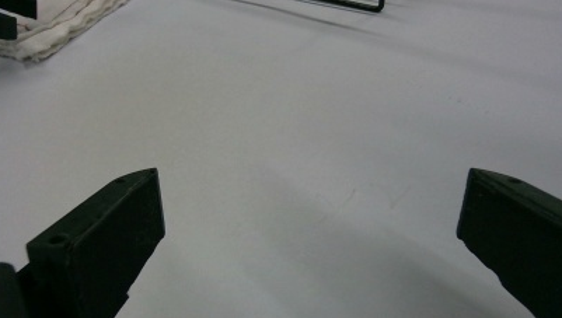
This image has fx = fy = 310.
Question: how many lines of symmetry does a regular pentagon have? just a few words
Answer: five lines of symmetry

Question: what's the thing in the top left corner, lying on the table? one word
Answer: cloth

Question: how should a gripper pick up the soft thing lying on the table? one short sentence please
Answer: pinch a fold or edge of the fabric and lift it slowly.

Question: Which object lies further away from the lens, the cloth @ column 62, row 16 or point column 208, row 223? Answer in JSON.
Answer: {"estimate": "cloth @ column 62, row 16"}

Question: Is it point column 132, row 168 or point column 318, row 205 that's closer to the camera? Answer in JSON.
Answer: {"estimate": "point column 318, row 205"}

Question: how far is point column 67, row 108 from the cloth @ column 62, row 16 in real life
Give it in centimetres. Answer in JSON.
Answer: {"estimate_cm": 18.8}

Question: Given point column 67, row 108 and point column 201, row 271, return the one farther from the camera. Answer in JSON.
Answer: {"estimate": "point column 67, row 108"}

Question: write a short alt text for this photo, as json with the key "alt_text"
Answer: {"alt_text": "two black gripper fingers held open over a mostly empty white surface"}

